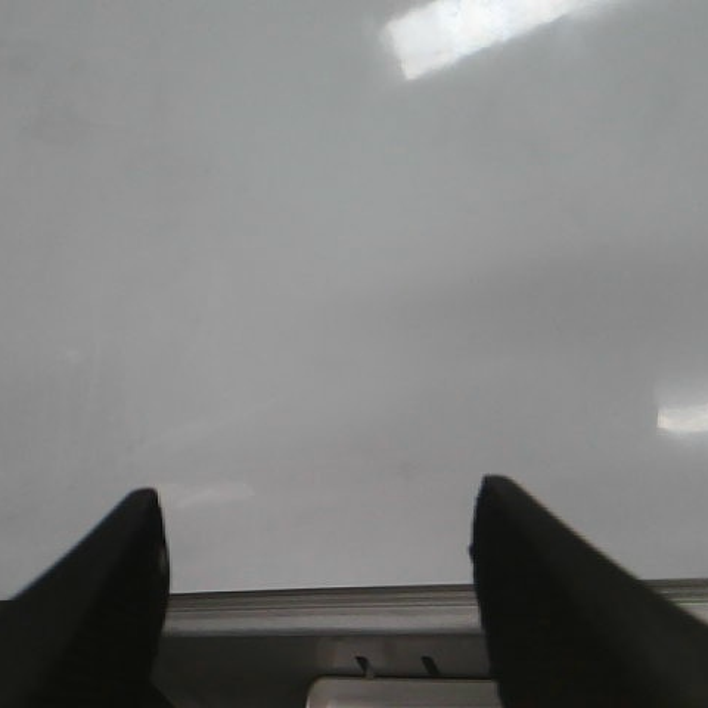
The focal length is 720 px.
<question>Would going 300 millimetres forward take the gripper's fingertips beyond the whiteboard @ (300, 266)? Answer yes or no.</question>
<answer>yes</answer>
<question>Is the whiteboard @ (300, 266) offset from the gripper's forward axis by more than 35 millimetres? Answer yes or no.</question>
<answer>no</answer>
